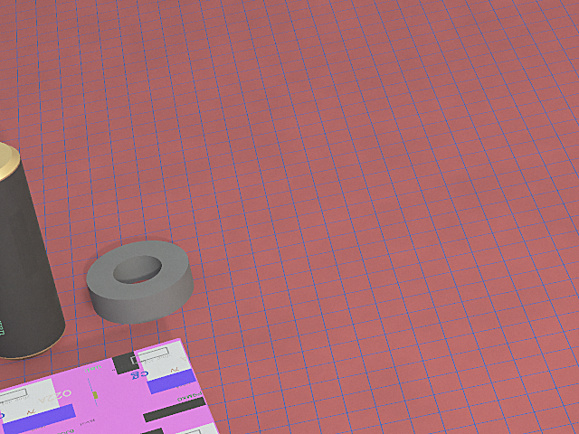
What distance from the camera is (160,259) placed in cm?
128.3

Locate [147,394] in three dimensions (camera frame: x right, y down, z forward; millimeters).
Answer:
(-78, 98, 1095)

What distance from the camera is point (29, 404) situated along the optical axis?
1.104 m

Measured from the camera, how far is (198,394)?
3.567ft

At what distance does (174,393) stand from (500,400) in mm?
190

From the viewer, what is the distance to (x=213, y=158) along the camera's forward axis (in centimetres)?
142.0

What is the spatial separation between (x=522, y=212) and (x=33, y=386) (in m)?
0.359

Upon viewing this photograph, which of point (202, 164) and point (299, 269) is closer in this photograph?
point (299, 269)

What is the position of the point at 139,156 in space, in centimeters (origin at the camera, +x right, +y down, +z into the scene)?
(-10.9, -4.4, 143.9)

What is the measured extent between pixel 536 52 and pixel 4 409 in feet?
1.818

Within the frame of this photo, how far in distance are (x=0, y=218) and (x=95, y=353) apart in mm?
111

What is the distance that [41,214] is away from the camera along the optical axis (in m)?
1.392

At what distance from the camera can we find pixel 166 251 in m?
1.289

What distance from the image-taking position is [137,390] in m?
1.100

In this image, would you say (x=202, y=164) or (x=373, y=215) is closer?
(x=373, y=215)

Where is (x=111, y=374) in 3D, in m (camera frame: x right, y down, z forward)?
(-0.100, 0.089, 1.116)

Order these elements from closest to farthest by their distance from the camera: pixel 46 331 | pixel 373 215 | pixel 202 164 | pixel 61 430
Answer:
pixel 61 430 < pixel 46 331 < pixel 373 215 < pixel 202 164

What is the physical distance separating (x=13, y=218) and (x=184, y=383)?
0.559 ft

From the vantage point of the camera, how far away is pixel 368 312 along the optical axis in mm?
1229

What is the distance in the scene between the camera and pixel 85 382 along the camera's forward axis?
1.113 metres

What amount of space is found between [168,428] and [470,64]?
1.672 ft

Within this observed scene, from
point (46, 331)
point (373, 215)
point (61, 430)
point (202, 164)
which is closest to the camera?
point (61, 430)
